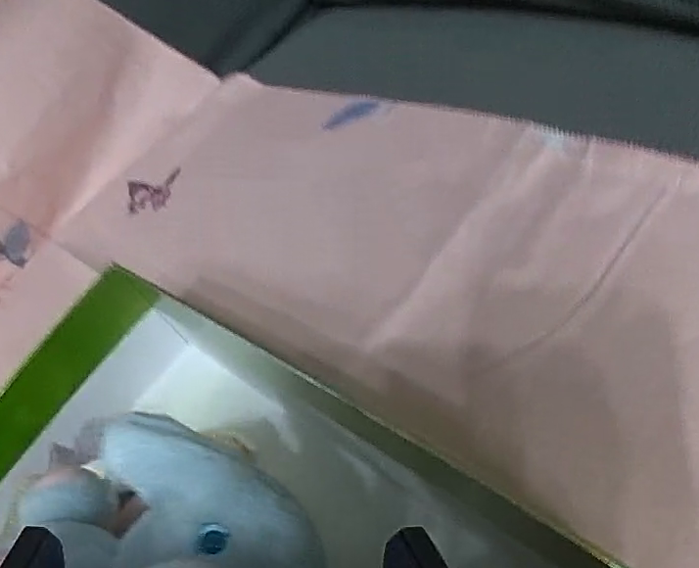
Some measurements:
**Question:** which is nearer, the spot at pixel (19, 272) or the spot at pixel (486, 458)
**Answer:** the spot at pixel (486, 458)

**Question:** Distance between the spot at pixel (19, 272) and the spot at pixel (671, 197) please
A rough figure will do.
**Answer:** around 498 mm

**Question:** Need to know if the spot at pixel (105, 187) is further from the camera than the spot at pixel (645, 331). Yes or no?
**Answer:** yes

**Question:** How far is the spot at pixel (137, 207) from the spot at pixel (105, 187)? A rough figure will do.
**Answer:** around 73 mm

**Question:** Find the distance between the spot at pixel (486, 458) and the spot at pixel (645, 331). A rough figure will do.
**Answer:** around 89 mm

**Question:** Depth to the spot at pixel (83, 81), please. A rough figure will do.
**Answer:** around 508 mm

